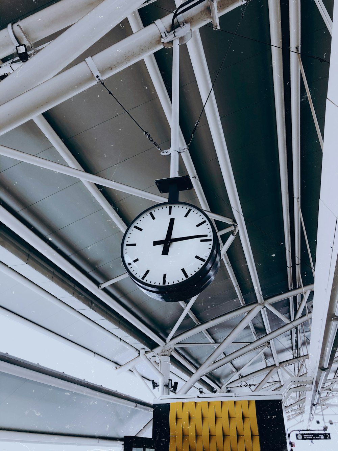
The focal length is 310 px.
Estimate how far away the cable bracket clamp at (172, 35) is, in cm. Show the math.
Edges: (158, 30), (191, 30)
Actual size ≈ 24.7 cm
Apparent size = 191 - 158 = 33 px
Distance from the camera = focal length * actual size / apparent size = 310 * 24.7 / 33 = 232.0 cm
